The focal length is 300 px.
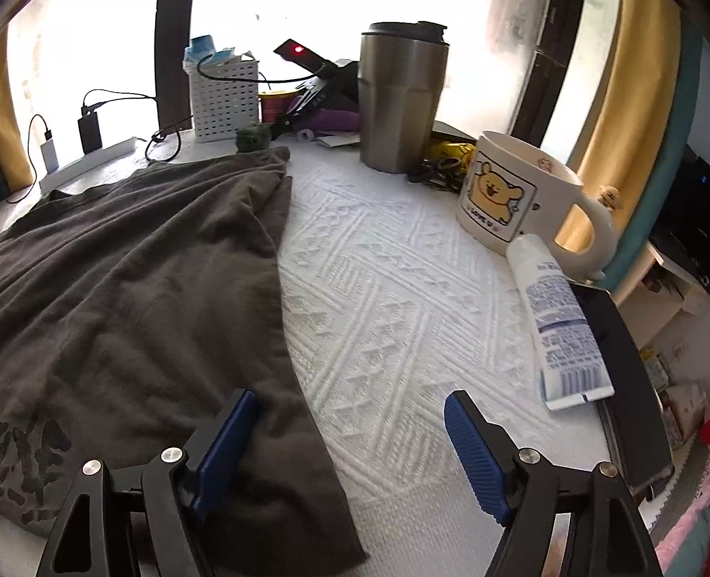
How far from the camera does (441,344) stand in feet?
0.478

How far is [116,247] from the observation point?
163mm

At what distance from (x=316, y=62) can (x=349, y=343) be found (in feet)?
1.147

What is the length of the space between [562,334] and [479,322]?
0.051 m

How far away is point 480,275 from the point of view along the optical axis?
190 millimetres

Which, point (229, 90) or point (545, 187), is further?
point (229, 90)

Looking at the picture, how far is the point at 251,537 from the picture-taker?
0.072 m

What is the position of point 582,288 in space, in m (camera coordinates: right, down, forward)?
(0.182, -0.004, 0.189)

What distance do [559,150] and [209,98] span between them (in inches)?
33.87

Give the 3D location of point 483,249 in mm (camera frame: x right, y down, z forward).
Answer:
(98, -31, 214)

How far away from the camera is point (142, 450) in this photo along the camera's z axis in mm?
83

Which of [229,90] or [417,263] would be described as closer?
[417,263]

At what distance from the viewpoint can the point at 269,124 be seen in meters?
0.360

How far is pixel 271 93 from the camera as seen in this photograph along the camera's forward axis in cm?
33.0

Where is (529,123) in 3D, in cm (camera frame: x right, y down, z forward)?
(45.4, -44.3, 60.3)

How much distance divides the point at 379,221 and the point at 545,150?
0.763m

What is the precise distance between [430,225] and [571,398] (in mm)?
160

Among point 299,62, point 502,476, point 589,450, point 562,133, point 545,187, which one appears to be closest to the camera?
point 502,476

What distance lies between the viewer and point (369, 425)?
11.3 centimetres

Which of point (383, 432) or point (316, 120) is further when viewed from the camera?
point (316, 120)

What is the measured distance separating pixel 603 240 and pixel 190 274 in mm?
279

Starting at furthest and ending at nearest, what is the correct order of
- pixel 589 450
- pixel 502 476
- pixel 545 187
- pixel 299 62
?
pixel 299 62, pixel 545 187, pixel 589 450, pixel 502 476

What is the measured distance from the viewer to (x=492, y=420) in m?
0.117
